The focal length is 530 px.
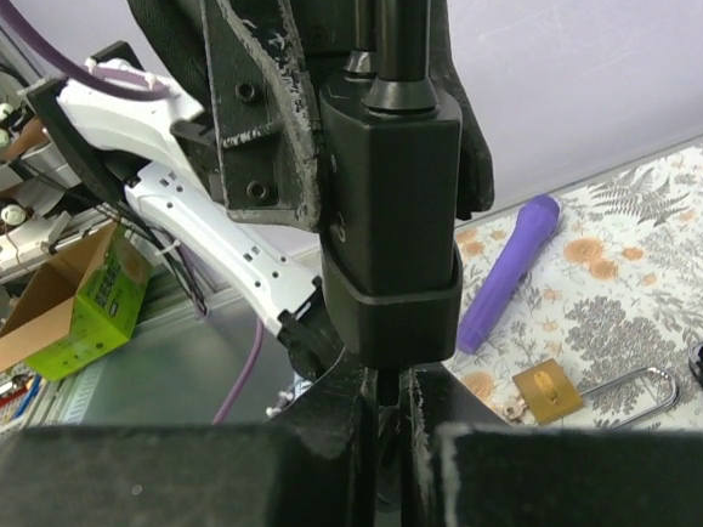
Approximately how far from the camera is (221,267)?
19.60 inches

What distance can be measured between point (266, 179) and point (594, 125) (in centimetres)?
71.7

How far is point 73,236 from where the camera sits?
129.7 cm

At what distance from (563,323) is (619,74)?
0.388 metres

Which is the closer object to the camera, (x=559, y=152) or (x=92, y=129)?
(x=92, y=129)

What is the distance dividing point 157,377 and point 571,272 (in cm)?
57.7

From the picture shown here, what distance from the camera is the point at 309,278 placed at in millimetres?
502

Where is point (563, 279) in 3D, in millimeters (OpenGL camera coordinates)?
(244, -19, -586)

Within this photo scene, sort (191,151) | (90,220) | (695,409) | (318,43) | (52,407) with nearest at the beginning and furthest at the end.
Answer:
(318,43) < (191,151) < (695,409) < (52,407) < (90,220)

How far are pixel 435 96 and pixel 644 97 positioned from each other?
2.538 ft

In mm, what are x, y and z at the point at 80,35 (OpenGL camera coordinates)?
(-318, 269, -643)

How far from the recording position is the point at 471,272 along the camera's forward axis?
2.161 ft

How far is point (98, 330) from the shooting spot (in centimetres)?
82.0

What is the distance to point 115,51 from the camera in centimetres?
45.6

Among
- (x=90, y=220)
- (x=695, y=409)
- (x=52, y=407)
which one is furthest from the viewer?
(x=90, y=220)

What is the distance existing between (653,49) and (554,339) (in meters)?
0.443

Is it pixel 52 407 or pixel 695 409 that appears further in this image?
pixel 52 407

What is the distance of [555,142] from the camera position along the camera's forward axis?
2.482 feet

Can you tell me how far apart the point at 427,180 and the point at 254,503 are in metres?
0.067

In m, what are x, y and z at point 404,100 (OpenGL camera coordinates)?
(0.009, 0.027, -0.087)

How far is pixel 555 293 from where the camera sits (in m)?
0.577

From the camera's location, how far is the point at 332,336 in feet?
1.581

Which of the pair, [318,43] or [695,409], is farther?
[695,409]
